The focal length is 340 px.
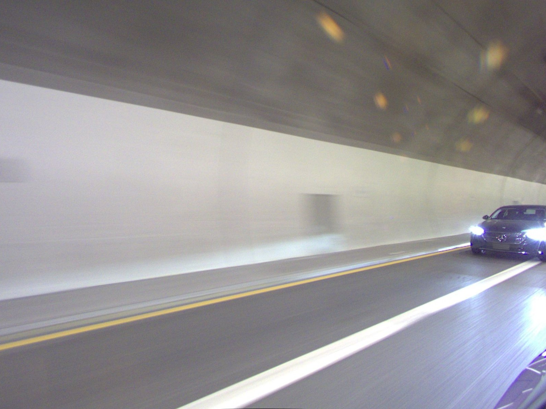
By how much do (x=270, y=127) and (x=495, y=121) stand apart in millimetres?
12519

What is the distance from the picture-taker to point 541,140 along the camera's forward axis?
20.8 metres

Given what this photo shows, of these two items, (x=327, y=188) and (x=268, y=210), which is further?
(x=327, y=188)

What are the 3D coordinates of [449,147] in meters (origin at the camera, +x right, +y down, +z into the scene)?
(7.34, -2.28, 14.18)

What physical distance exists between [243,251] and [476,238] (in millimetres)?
7059

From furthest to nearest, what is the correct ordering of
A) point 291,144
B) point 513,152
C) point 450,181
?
point 513,152, point 450,181, point 291,144

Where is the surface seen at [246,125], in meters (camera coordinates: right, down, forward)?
(-0.58, -1.67, 7.47)

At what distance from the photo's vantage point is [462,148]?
49.3 ft

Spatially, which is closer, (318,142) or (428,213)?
(318,142)

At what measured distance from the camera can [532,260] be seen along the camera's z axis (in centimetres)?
906

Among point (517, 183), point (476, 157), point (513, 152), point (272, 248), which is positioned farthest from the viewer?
point (517, 183)

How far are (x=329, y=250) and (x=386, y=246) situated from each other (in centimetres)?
234

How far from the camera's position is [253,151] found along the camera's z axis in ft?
25.5

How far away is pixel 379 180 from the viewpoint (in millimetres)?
11447

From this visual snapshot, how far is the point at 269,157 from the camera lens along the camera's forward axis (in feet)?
26.7

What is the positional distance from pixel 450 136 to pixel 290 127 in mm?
8643

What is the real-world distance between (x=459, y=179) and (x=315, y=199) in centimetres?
1001

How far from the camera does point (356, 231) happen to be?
1032cm

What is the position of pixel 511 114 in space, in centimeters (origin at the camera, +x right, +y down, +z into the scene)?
(1084, -395, 1564)

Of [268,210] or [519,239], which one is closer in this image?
[268,210]

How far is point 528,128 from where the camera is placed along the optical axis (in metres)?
17.9

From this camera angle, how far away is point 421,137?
12.4m

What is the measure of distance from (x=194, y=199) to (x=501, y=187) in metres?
20.1
